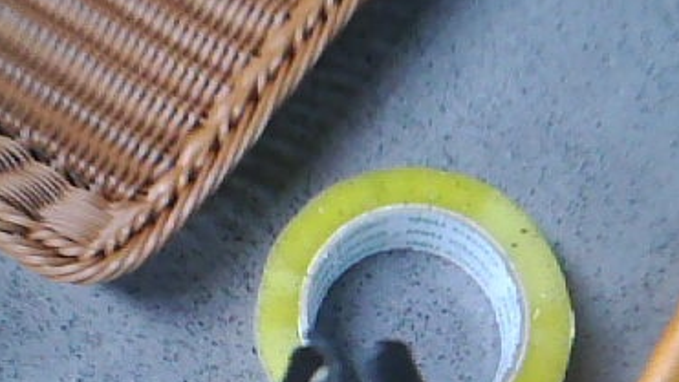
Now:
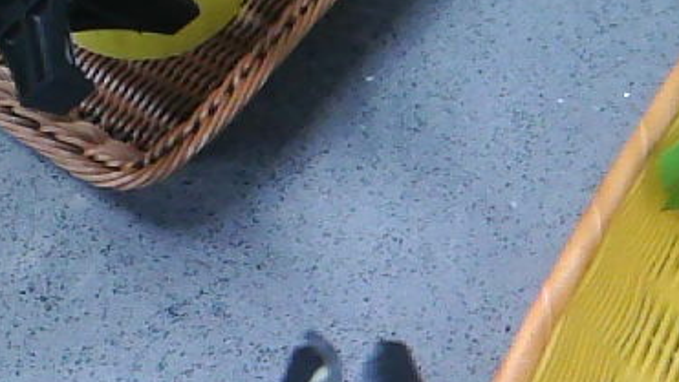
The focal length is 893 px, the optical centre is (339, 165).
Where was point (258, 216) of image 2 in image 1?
[253, 283]
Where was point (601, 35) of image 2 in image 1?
[674, 43]
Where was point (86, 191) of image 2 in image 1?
hidden
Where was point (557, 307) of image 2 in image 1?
out of view
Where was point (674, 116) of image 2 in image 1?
out of view
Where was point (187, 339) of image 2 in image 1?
out of view
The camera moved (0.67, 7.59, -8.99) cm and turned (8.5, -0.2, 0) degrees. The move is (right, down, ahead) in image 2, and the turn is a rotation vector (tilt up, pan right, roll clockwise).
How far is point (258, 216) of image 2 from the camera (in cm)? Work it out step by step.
In image 1: (253, 283)
Lens distortion: small
Corrected for the turn = (253, 283) rotated by (-8.5, 0.2, 0) degrees = (253, 421)
Parallax in y = 421 - 216 = 205 px
Pixels from centre = 421 - 165 = 256 px
Depth = (focal length * move down - pixels from centre * move ahead) / parallax = (893 * 7.59 - 256 * (-8.99)) / 205 = (6777.87 - (-2301.44)) / 205 = 9079.31 / 205 = 44.3 cm
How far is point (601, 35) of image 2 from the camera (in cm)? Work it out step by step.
In image 1: (674, 43)
Lens distortion: small
Corrected for the turn = (674, 43) rotated by (-8.5, 0.2, 0) degrees = (674, 176)
Parallax in y = 176 - 35 = 141 px
Pixels from centre = 176 - 165 = 11 px
Depth = (focal length * move down - pixels from centre * move ahead) / parallax = (893 * 7.59 - 11 * (-8.99)) / 141 = (6777.87 - (-98.89)) / 141 = 6876.76 / 141 = 48.8 cm
